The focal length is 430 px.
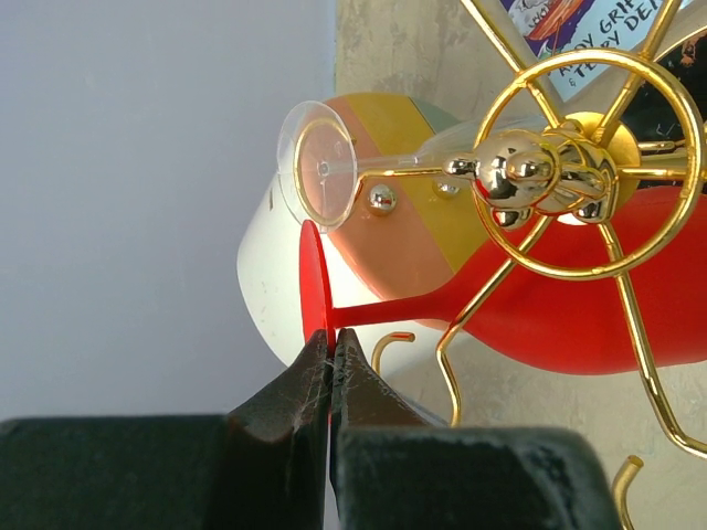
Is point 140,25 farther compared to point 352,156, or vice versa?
point 140,25

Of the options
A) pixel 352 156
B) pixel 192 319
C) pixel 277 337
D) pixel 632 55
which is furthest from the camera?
pixel 192 319

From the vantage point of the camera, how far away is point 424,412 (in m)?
0.63

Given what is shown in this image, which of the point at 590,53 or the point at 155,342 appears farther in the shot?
the point at 155,342

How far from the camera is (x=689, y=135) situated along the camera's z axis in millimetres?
105

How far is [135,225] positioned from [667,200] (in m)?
0.52

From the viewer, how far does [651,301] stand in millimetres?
156

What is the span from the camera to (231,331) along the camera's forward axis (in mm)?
634

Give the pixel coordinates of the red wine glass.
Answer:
(574, 320)

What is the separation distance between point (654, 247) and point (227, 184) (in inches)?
20.91

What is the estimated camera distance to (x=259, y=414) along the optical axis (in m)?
0.08

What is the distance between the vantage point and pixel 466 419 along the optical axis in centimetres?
57.1

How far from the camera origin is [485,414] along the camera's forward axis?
0.55 m

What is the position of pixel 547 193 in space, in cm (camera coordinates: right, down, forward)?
(4.8, -1.9, 10.8)

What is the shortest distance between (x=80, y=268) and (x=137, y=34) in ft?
0.87

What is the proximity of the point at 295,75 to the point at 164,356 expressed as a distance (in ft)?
1.38

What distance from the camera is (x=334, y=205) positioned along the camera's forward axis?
197 millimetres

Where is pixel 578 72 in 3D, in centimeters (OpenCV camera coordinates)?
(18.6, -16.7, 36.0)
